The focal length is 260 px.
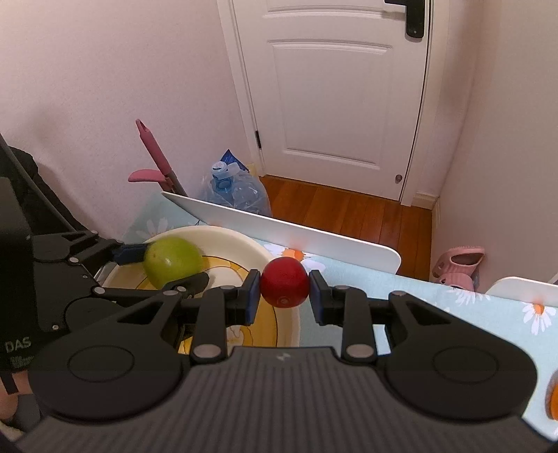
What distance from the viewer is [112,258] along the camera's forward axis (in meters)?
0.18

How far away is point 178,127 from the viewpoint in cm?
86.5

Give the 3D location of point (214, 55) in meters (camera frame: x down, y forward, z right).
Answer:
(-0.655, 0.907, -0.279)

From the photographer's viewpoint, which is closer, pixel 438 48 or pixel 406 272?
pixel 438 48

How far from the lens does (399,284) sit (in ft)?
0.71

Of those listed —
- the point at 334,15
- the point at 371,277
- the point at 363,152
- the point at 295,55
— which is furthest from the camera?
the point at 363,152

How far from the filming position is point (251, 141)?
4.384ft

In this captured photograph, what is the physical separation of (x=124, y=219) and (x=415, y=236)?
4.002ft

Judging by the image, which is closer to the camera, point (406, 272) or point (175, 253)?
point (175, 253)

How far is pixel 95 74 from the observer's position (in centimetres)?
48.7

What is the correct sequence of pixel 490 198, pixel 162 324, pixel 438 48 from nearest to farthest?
pixel 162 324, pixel 490 198, pixel 438 48

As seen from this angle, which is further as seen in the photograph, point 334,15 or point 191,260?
point 334,15

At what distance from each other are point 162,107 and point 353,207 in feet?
3.25

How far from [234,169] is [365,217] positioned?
70.7 centimetres

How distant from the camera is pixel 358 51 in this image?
79.2cm

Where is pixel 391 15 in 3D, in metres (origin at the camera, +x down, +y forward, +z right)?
(-0.676, 0.635, 0.374)

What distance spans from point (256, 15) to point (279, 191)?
0.91m

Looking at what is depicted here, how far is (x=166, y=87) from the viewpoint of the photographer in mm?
751

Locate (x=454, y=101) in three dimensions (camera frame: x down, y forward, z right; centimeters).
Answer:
(-42.7, 76.3, 65.8)

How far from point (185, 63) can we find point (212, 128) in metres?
0.33

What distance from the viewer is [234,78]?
3.501ft

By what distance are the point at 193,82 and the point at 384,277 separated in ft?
3.13

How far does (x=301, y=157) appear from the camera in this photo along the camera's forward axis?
1307mm
